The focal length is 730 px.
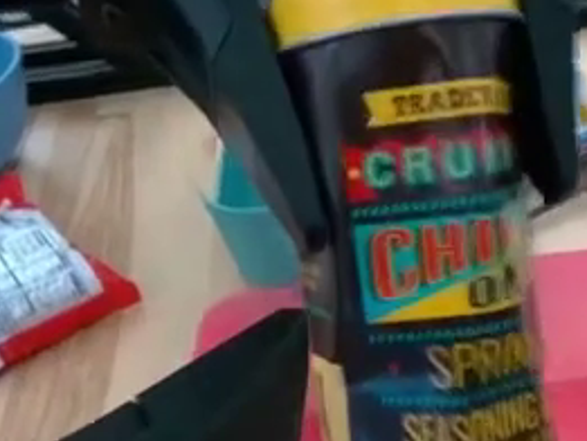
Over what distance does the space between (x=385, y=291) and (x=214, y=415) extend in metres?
0.06

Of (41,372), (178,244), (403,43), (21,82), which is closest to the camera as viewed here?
(403,43)

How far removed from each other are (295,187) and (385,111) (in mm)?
21

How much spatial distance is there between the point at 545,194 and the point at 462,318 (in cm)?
3.5

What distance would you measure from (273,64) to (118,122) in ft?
1.46

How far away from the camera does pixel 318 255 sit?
133 millimetres

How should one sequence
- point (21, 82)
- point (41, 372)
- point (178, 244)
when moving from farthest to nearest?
point (21, 82) → point (178, 244) → point (41, 372)

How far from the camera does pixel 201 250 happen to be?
1.392 ft

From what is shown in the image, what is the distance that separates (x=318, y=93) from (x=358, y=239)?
0.086ft

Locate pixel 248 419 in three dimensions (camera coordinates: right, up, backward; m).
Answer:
(-0.005, -0.022, -0.081)

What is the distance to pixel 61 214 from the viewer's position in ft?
1.56

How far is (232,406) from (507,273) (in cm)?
6.6

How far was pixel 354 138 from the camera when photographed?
0.12 m

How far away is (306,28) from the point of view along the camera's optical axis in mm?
127

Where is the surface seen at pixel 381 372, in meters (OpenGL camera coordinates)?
(0.015, -0.026, -0.125)

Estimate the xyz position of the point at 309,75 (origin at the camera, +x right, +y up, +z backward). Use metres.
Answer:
(0.003, 0.025, -0.128)

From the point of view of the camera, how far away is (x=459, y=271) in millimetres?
122

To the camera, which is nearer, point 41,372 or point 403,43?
point 403,43

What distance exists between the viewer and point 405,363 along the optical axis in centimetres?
12.3

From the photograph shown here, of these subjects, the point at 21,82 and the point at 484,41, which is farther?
the point at 21,82

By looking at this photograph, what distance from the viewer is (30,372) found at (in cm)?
37.2

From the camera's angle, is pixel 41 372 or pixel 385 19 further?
pixel 41 372

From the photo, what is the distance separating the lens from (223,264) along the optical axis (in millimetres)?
412
